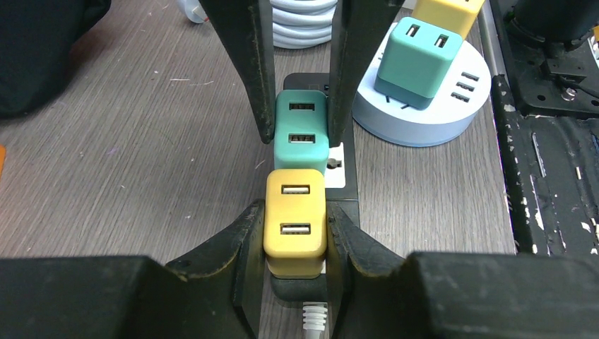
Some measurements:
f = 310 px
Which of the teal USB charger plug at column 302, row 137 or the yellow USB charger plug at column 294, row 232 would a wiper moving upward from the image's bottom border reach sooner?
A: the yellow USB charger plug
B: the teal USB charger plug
A: the yellow USB charger plug
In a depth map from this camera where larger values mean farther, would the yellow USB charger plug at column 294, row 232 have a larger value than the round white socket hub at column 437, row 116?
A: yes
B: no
B: no
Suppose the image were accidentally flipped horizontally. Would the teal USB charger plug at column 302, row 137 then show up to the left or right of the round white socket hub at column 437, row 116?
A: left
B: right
B: right
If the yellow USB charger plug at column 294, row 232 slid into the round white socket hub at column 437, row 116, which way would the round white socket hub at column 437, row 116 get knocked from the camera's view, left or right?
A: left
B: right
B: right
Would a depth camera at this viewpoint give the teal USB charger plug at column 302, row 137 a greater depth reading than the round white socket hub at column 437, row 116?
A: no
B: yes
A: no
